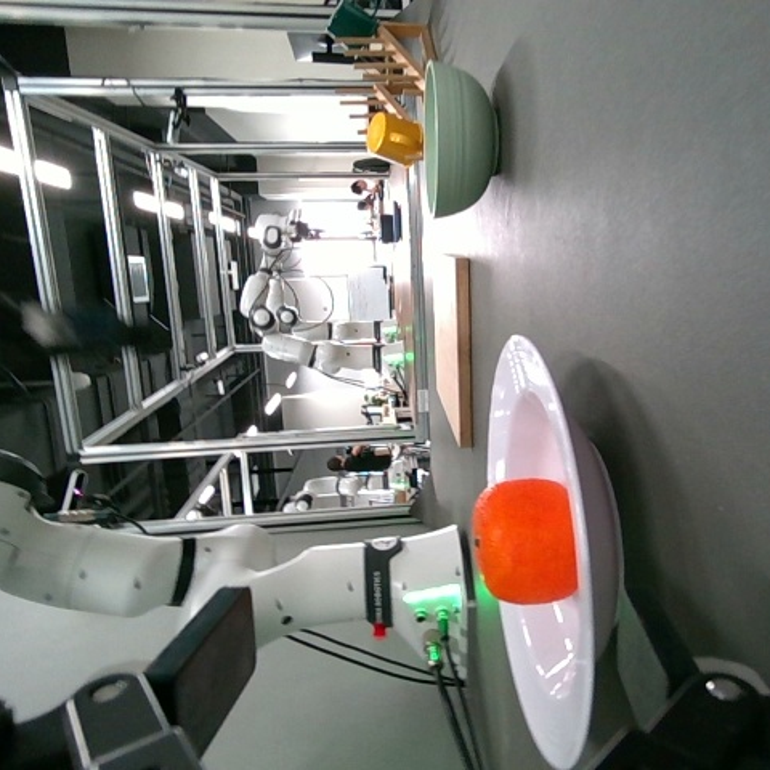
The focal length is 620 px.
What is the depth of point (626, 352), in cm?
27.5
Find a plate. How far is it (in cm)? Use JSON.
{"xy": [551, 642], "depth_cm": 35.7}
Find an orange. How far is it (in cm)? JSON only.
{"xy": [525, 541], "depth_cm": 31.8}
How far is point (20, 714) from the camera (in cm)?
96.3
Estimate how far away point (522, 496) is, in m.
0.331
